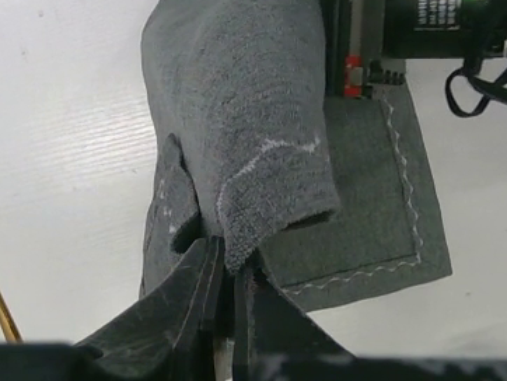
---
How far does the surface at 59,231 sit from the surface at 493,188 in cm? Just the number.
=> 35.9
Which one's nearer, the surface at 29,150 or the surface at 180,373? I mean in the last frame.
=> surface at 180,373
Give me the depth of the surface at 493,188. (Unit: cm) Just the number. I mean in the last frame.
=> 44.7
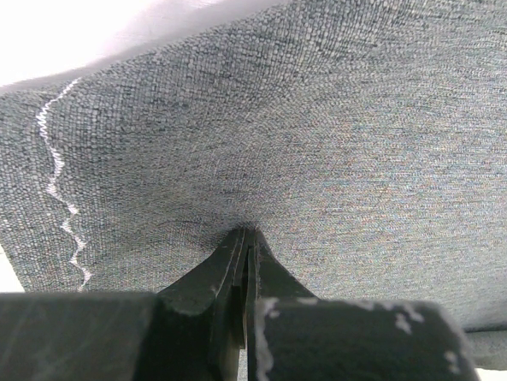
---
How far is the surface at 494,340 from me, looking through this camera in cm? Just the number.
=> 32.5
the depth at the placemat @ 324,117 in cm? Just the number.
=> 11.7
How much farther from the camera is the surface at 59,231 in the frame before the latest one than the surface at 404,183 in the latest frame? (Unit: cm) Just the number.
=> 29.4
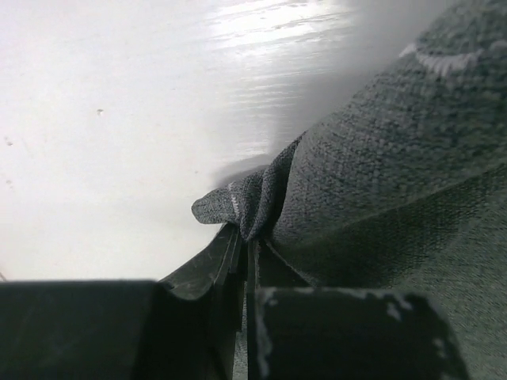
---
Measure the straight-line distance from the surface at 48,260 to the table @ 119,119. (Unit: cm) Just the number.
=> 16.2
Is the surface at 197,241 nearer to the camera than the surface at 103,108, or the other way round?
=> surface at 103,108
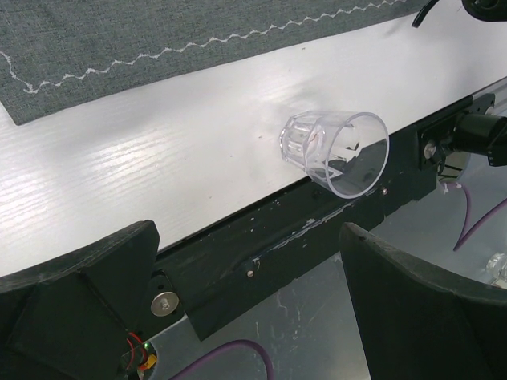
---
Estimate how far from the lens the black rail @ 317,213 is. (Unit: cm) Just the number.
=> 41.3
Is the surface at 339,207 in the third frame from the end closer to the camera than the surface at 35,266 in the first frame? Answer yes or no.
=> Yes
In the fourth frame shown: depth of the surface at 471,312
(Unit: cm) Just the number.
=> 5.7
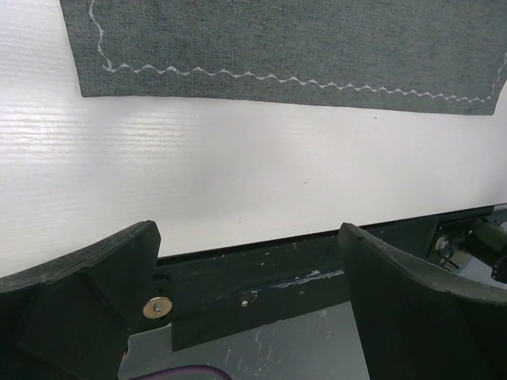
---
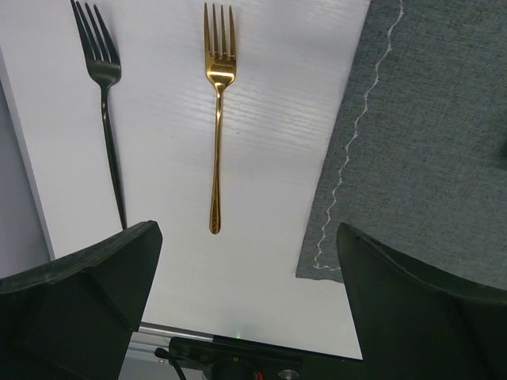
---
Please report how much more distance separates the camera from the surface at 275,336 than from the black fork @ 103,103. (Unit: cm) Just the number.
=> 18.5
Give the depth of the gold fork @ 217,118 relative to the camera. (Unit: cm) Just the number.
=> 26.0
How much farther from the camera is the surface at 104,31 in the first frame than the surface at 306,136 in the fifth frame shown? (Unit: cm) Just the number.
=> 12.4
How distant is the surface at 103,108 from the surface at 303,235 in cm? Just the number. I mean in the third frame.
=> 10.6
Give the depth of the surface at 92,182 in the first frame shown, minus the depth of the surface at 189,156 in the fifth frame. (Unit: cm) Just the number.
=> 17.1
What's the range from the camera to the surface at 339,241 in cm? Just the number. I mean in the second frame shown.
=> 16.6
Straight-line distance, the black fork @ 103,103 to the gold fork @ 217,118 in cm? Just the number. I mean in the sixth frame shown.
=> 9.4
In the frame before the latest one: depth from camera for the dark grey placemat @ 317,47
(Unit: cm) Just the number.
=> 27.5
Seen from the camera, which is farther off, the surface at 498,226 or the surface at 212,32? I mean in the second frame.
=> surface at 498,226
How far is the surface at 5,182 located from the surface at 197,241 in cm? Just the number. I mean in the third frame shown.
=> 13.8
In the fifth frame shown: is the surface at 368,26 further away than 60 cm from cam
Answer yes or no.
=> No
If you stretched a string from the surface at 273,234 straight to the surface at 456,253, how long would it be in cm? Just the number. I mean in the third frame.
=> 7.4
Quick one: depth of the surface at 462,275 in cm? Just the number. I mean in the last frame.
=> 34.2
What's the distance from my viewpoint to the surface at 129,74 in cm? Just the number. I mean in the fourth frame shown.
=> 25.8
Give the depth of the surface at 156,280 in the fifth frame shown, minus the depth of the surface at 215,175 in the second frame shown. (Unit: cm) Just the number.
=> 19.4
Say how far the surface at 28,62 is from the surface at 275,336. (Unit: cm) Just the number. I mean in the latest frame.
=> 42.0
